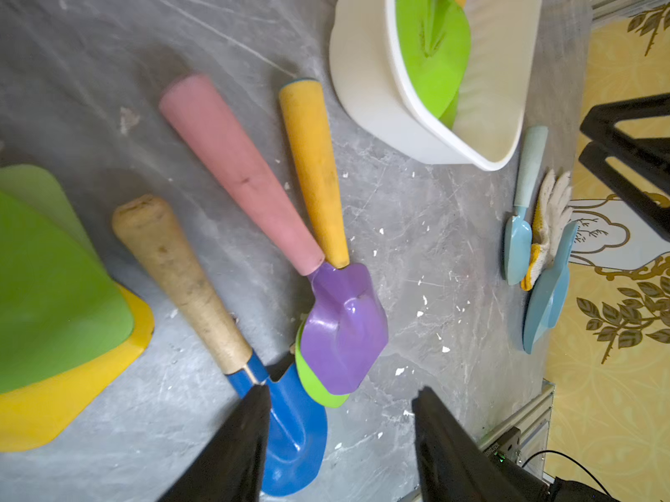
If a robot asked for the rightmost of the pink handle at (196, 110) and the purple blade at (344, 340) picked the pink handle at (196, 110), did it make a mistake? -> yes
With y pointing up, when moving the mouse from the purple blade at (344, 340) to the yellow handle at (305, 117), is the vertical offset positive or negative? -> positive
If the purple blade at (344, 340) were slid straight toward the pink handle at (196, 110), would it move right or left across the image? -> left
Reading the photo as a north-up map, which of the yellow handle at (305, 117) or the purple blade at (344, 340) would you reach first when walking in from its southern edge? -> the purple blade
In a depth image where larger numbers mean farther from the camera, which would have the larger value, the pink handle at (196, 110) or the purple blade at (344, 340)? -> the purple blade
